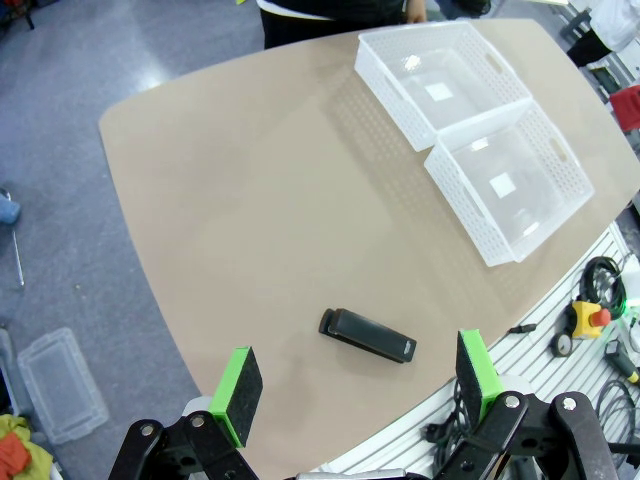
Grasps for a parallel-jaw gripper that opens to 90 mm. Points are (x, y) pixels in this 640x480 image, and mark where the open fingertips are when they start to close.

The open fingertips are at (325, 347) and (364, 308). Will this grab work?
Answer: Yes

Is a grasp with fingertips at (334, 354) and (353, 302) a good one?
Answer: Yes

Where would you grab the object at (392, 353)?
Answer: [[359, 357], [375, 318]]

